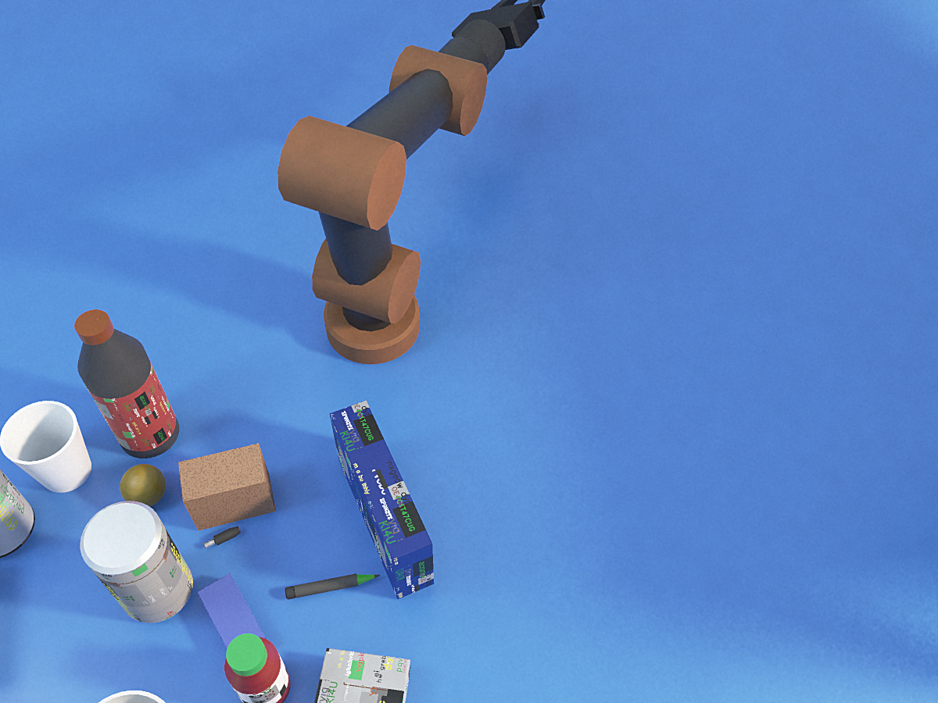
**Camera distance of the cup located at (44, 440)? Roughly is fine.**
Approximately 36 in.

**Point (95, 338) closer than 57 in to the lens? (yes/no)**
Yes.

**depth of the marker located at (327, 585)
Roughly is fine.**
Approximately 33 in.

**Would you say the bottle located at (125, 387) sits under 51 in away from the camera? (yes/no)**
Yes.

**For this image, determine the depth of the plug located at (223, 537). Roughly is fine.**
Approximately 34 in.

**Which sits further from the lens, point (28, 529) or point (343, 99)?**
Point (343, 99).

**Of the two, point (215, 380) and point (729, 204), which one is farther back?**
Point (729, 204).

